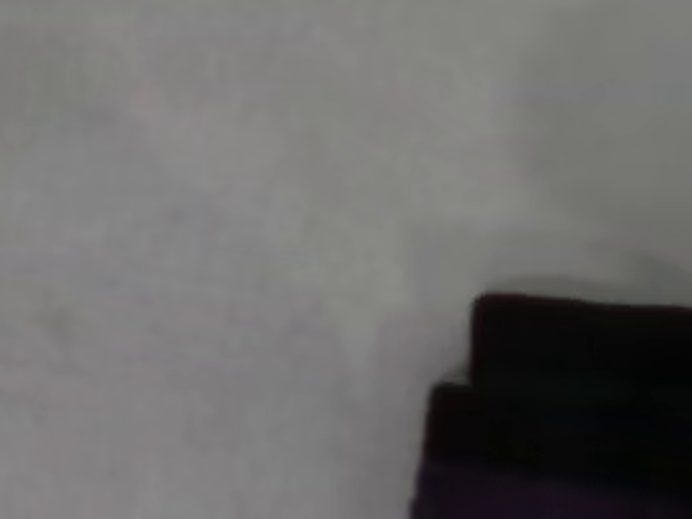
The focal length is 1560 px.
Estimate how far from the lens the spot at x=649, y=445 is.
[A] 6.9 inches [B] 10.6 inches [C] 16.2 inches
B
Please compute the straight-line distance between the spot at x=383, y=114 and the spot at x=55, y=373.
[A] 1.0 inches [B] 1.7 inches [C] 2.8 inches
C
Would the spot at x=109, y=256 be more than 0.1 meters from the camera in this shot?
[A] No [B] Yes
B
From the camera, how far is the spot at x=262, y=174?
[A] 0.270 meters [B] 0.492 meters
A
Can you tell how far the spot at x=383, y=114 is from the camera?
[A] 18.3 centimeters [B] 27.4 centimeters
B
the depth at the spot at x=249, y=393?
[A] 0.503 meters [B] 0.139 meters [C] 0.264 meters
C
